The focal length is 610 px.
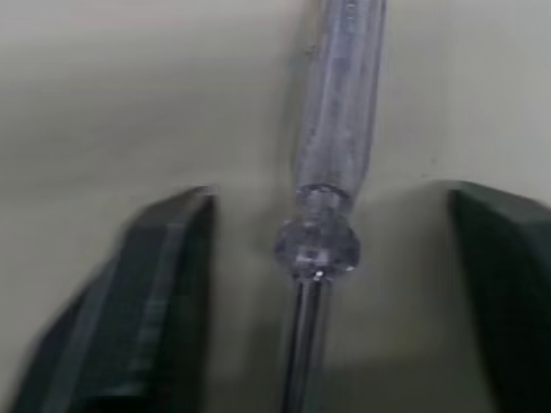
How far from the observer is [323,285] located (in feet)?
0.31

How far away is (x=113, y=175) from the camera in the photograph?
0.350 ft

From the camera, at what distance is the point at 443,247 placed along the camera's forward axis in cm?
10.1

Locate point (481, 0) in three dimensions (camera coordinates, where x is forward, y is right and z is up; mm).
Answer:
(117, 40, 40)

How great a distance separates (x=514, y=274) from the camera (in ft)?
0.26

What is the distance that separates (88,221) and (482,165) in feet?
0.22

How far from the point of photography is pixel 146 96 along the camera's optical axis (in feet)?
0.36

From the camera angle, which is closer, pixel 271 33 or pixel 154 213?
pixel 154 213

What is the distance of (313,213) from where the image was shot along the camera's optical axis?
0.09 metres

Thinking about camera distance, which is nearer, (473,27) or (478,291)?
(478,291)

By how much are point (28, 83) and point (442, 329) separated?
0.09 meters

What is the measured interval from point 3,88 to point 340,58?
6.3cm

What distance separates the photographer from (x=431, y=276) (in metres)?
0.10

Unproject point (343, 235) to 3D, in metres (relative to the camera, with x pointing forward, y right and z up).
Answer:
(0.092, 0.010, -0.004)

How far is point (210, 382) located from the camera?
0.09 meters
